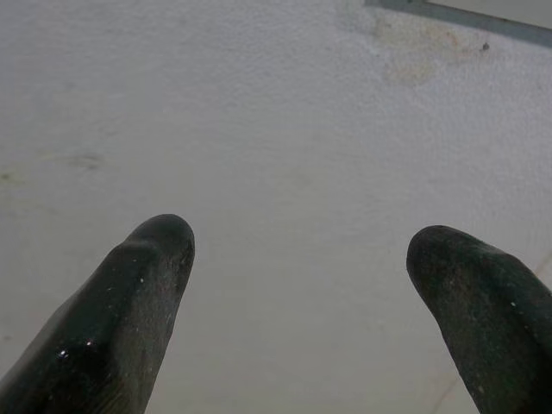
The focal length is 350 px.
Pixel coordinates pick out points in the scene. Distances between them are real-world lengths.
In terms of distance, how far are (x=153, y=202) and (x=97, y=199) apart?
49 mm

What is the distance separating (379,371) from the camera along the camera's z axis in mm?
487

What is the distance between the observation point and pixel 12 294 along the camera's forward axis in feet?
1.219

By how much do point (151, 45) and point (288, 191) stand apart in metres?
0.153

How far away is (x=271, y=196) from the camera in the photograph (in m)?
0.311

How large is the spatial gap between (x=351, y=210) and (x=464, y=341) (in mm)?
249

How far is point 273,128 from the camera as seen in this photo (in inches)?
10.79

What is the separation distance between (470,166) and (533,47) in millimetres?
96

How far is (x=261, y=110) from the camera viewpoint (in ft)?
0.871

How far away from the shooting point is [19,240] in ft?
1.081

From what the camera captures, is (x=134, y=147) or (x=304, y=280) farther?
(x=304, y=280)

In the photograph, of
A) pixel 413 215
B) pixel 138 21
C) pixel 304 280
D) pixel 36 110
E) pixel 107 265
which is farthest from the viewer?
pixel 304 280

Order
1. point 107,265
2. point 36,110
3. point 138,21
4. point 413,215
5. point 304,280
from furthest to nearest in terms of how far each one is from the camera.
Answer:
1. point 304,280
2. point 413,215
3. point 36,110
4. point 138,21
5. point 107,265

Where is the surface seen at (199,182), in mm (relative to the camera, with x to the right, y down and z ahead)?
(-69, -20, 300)

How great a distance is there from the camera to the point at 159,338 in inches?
3.13

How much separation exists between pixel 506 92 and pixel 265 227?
0.223 m

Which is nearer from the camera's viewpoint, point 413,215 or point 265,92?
point 265,92

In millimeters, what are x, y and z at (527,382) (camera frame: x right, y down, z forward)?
(42, 30, 60)

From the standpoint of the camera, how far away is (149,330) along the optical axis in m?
0.072

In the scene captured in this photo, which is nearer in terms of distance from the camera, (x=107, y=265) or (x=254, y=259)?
(x=107, y=265)

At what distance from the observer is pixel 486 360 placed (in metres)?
0.071

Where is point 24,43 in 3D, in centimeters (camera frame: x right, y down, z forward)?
(-17.1, -10.8, 23.3)

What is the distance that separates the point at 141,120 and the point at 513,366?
26.9 centimetres
